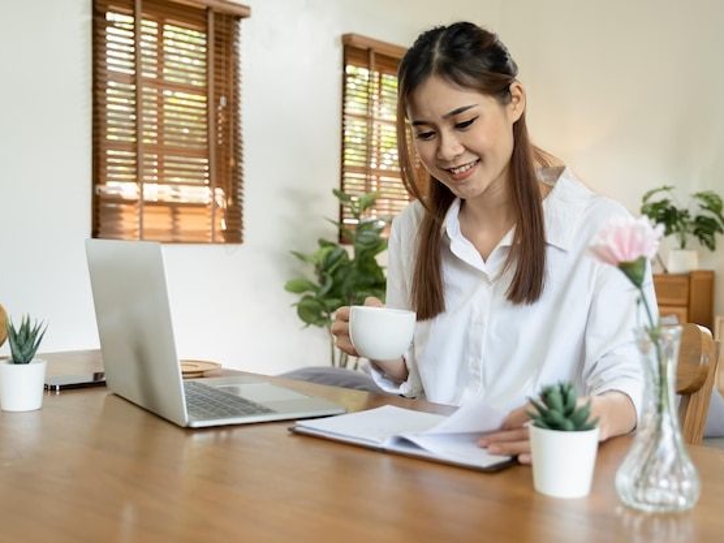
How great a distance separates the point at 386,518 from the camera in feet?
2.69

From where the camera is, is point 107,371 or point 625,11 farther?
point 625,11

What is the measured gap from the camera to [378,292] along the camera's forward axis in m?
4.61

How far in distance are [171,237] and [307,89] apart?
1.21m

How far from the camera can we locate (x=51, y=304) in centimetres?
380

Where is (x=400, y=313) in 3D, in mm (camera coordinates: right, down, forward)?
(52, 57, 1241)

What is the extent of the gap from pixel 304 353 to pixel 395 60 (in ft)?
6.14

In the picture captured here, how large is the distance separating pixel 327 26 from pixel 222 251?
143 cm

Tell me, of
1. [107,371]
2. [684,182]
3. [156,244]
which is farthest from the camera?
[684,182]

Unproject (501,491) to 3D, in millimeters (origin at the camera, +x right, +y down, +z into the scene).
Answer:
(141, 221, 918)

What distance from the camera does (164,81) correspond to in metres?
4.20

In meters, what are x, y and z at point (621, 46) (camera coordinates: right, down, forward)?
(1.65, -1.43, 5.83)

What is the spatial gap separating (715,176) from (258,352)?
289cm

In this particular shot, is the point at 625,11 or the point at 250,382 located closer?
the point at 250,382

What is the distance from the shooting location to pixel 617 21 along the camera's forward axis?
5841mm

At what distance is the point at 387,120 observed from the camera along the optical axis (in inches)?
216

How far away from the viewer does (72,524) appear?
2.65 ft

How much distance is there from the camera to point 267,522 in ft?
2.66

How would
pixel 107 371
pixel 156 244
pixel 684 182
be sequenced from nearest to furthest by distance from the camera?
pixel 156 244, pixel 107 371, pixel 684 182

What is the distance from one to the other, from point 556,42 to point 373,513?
5719 mm

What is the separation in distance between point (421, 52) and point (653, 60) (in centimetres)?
458

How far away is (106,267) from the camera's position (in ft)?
4.44

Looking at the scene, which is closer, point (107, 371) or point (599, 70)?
point (107, 371)
